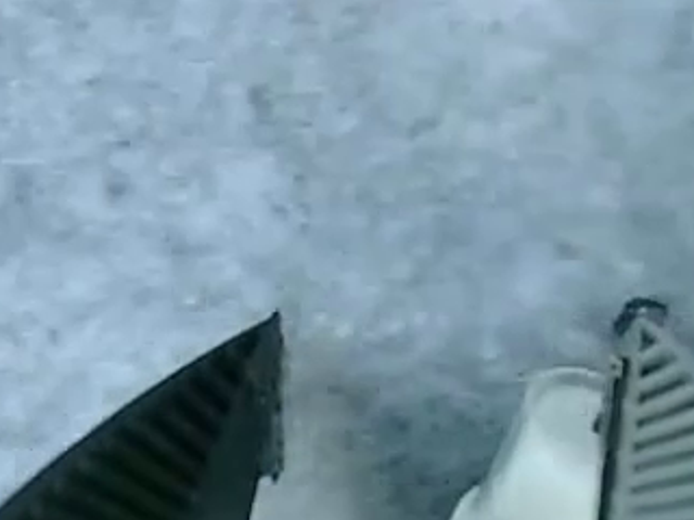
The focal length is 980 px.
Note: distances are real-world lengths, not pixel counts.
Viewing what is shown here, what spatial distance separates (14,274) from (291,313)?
0.036m

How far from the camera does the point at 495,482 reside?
0.423 ft

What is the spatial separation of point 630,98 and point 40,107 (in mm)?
68

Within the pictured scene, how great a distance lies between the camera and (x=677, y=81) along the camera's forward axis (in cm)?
11.0

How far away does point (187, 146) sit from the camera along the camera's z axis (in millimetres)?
115

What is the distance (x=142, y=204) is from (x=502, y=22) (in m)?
0.048

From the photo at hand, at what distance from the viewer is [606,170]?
116 millimetres

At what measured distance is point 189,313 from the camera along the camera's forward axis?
5.02 inches

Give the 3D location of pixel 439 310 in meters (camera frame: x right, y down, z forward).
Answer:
(0.012, 0.007, 0.127)

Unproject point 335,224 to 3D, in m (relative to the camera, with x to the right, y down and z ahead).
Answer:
(-0.001, -0.004, 0.120)

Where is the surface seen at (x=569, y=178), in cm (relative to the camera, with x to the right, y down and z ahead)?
(2.6, -1.0, 11.7)

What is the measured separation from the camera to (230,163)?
4.56 inches

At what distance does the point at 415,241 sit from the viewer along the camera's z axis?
4.78 inches

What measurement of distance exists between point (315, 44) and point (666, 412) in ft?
0.179

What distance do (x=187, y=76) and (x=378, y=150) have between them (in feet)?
0.078

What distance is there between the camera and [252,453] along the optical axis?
0.119 meters

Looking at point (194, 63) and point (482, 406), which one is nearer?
point (194, 63)

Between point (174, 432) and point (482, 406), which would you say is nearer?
point (174, 432)

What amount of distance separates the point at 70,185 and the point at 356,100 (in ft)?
0.120

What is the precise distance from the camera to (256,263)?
12.3 cm
